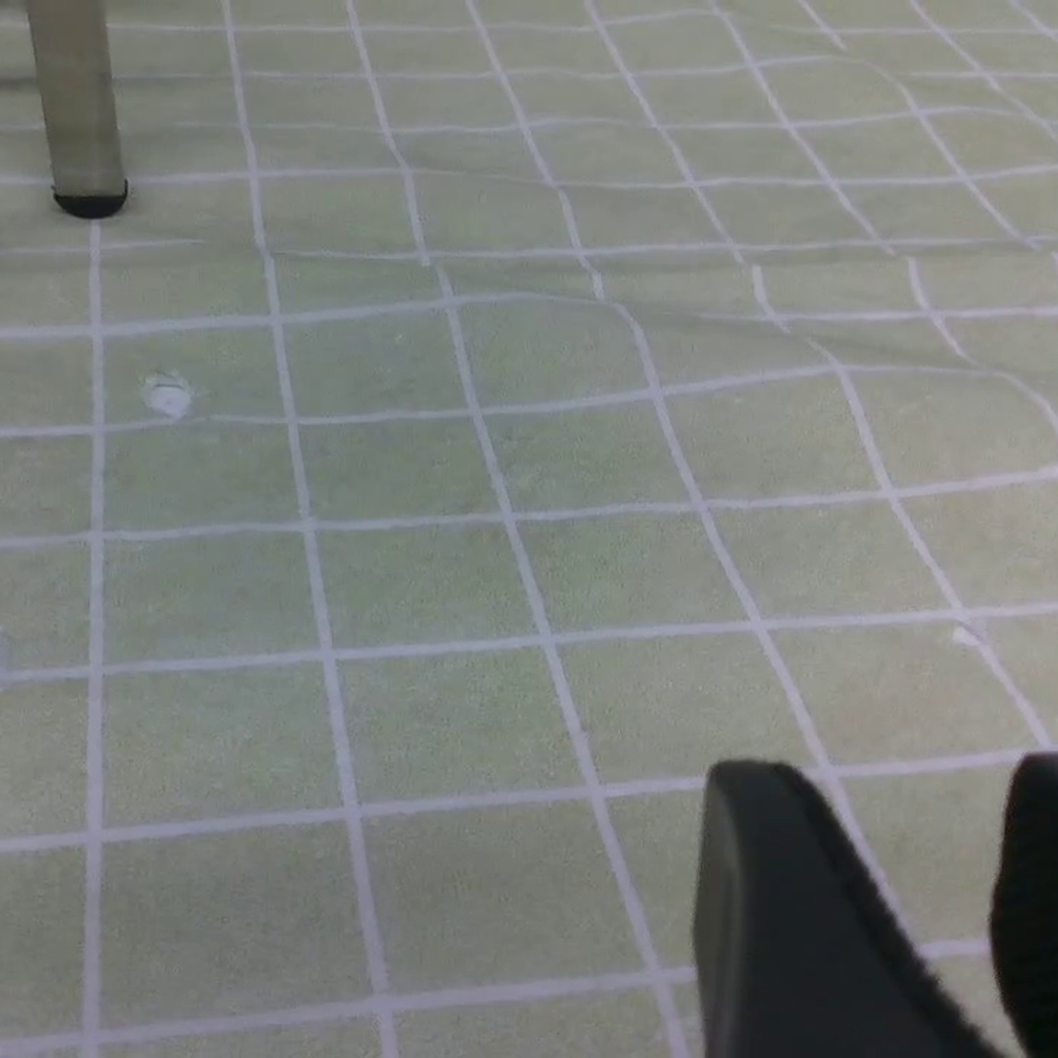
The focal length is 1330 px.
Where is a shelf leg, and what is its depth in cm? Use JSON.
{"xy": [72, 116], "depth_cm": 37.6}
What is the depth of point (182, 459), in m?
0.321
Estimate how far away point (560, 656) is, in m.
0.286
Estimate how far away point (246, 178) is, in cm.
41.4
